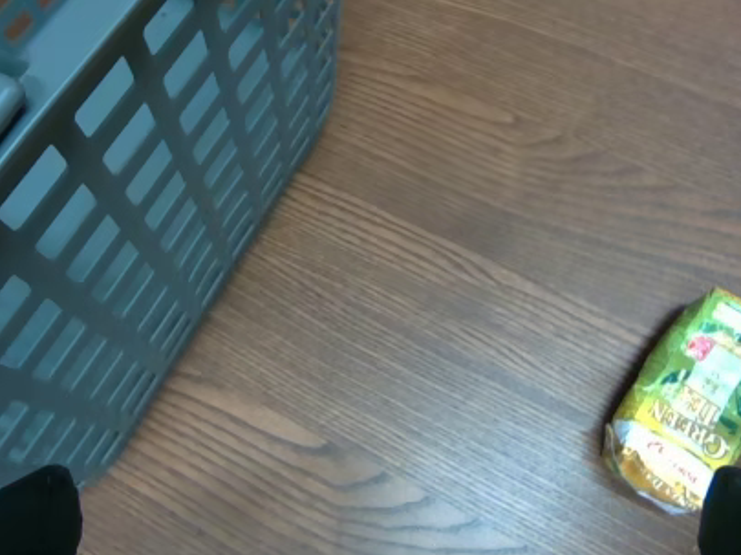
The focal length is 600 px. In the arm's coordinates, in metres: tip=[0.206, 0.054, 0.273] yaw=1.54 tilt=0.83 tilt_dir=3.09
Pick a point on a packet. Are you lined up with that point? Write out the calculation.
Packet: at (683, 425)
Where the gripper would land if lowered vertically: (363, 518)
Error right in the picture ≈ 0.184 m
Error up in the picture ≈ 0.052 m
Picture right, in the arm's axes = (cos(yaw), sin(yaw)) = (cos(1.54), sin(1.54)) = (0.031, 1.000)
Picture up, in the arm's axes = (-sin(yaw), cos(yaw)) = (-1.000, 0.031)
Move = error right × picture right + error up × picture up = 0.184 × (0.031, 1.000) + 0.052 × (-1.000, 0.031) = (-0.046, 0.186) m
Goal = tip + move = (0.206, 0.054) + (-0.046, 0.186) = (0.160, 0.240) m
Length of the move = √((-0.046)² + 0.186²) = 0.192 m
Lined up (within 0.02 m)? 0.192 ≥ 0.02, so no
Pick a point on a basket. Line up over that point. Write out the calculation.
Basket: at (8, 277)
Where the gripper would land if lowered vertically: (363, 518)
Error right in the picture ≈ -0.110 m
Error up in the picture ≈ 0.065 m
Picture right, in the arm's axes = (cos(yaw), sin(yaw)) = (cos(1.54), sin(1.54)) = (0.031, 1.000)
Picture up, in the arm's axes = (-sin(yaw), cos(yaw)) = (-1.000, 0.031)
Move = error right × picture right + error up × picture up = -0.110 × (0.031, 1.000) + 0.065 × (-1.000, 0.031) = (-0.068, -0.108) m
Goal = tip + move = (0.206, 0.054) + (-0.068, -0.108) = (0.138, -0.054) m
Length of the move = √((-0.068)² + (-0.108)²) = 0.128 m
Lined up to begin with (within 0.02 m)? 0.128 ≥ 0.02, so no
